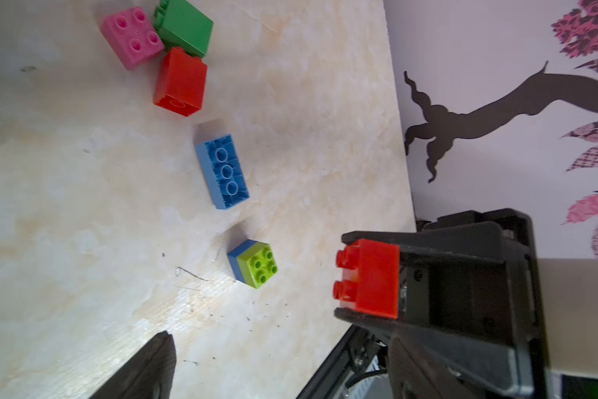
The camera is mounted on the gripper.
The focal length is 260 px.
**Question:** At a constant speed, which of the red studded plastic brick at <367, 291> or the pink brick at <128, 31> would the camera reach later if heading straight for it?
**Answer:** the pink brick

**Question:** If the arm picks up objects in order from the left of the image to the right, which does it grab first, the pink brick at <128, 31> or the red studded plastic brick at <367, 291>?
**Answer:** the pink brick

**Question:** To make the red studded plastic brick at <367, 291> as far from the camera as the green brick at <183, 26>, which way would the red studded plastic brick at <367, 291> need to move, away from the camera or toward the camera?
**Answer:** away from the camera

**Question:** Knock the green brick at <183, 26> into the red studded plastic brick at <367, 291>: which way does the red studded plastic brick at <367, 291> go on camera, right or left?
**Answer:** right

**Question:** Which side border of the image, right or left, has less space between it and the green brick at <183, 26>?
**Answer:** left

